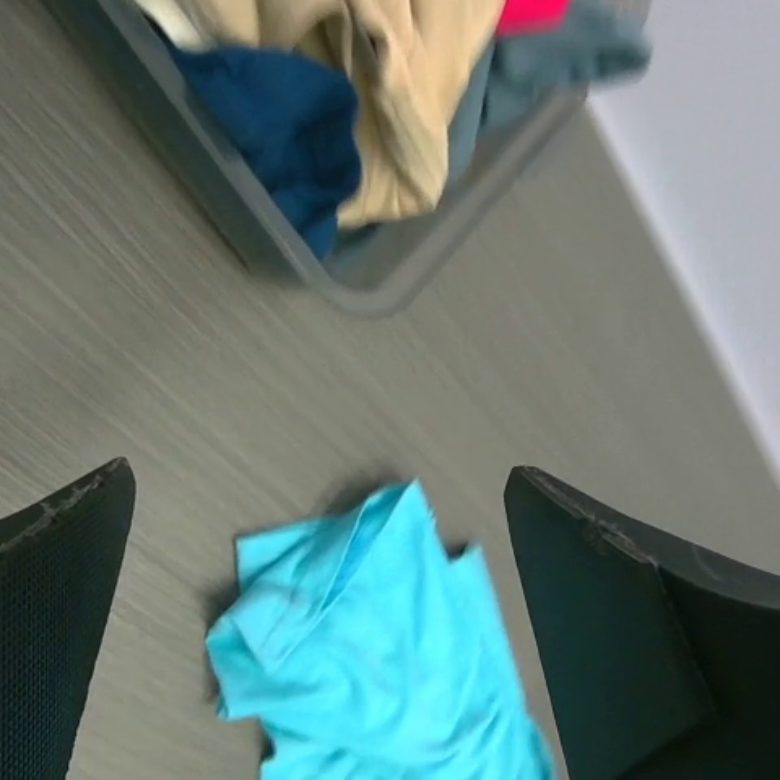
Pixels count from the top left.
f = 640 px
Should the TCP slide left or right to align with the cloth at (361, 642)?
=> right
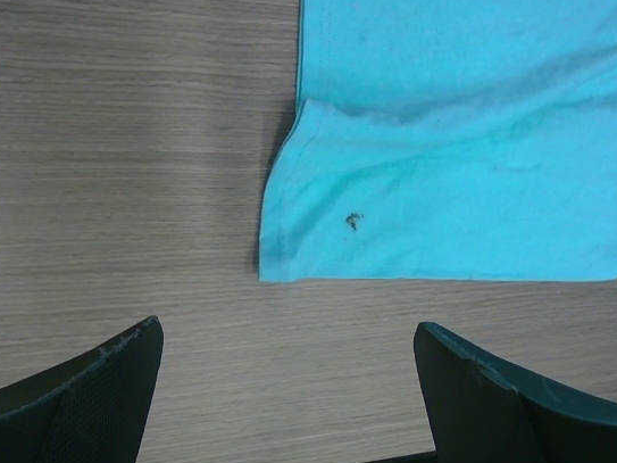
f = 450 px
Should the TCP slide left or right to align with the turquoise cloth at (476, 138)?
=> right
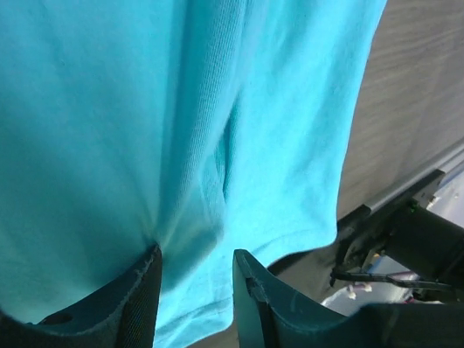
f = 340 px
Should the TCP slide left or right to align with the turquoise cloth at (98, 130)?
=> left
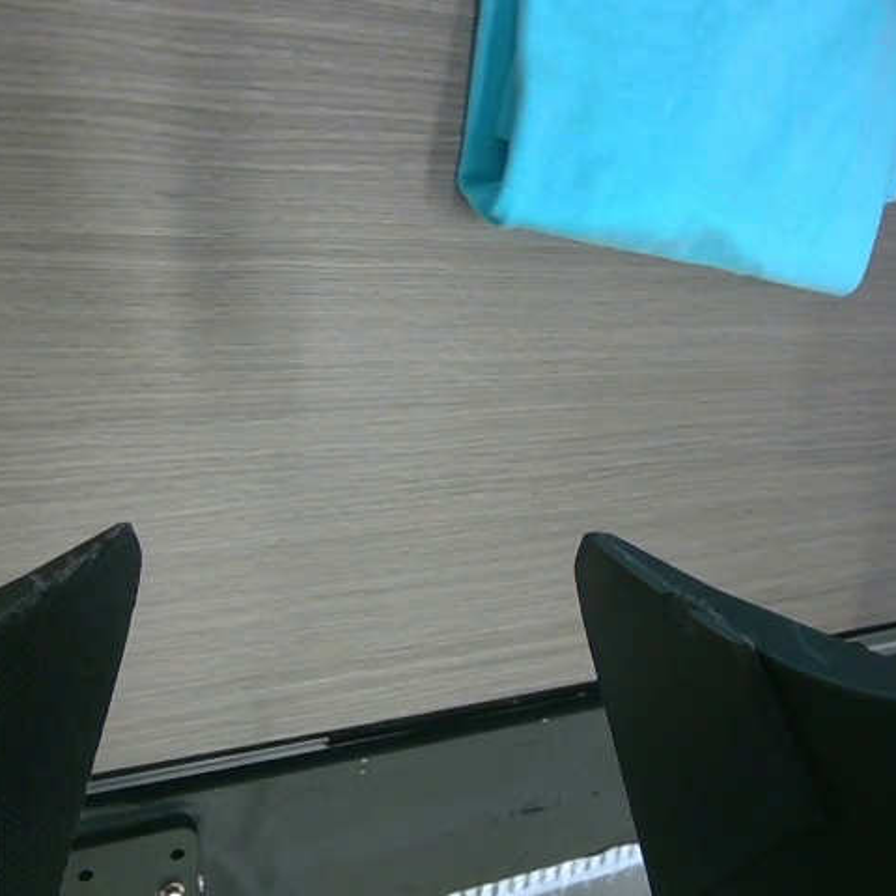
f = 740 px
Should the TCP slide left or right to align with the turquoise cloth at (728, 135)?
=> right
